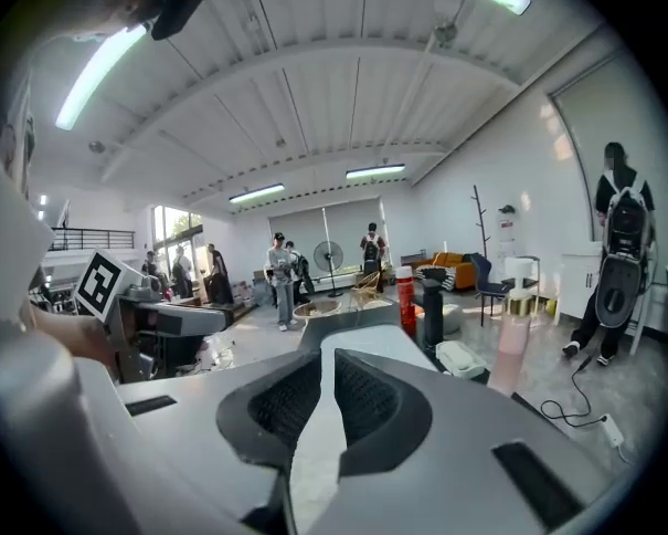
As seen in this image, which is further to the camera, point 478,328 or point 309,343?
point 478,328

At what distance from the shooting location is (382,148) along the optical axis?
2.75 meters

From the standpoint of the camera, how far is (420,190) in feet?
13.95

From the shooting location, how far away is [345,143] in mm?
2605

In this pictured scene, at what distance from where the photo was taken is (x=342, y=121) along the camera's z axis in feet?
6.65

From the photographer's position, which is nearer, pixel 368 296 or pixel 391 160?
pixel 368 296

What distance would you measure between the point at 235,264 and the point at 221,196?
6.995 ft

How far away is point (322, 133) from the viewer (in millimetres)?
2251

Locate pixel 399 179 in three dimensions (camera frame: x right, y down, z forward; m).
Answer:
(1.934, -2.598, 4.466)

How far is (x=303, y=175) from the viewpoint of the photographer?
349.3 cm

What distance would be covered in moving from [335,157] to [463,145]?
2.51m

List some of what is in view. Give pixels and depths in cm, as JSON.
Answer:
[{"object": "red bottle", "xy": [405, 301], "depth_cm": 59.0}]

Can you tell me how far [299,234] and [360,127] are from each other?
3.22 metres

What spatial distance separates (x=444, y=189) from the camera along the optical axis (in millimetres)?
3264

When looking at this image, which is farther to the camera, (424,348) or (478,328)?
(478,328)

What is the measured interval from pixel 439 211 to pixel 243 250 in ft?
18.20

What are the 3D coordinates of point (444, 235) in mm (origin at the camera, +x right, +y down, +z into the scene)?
(2694, -773, 3644)

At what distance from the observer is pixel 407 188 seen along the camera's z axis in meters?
4.56
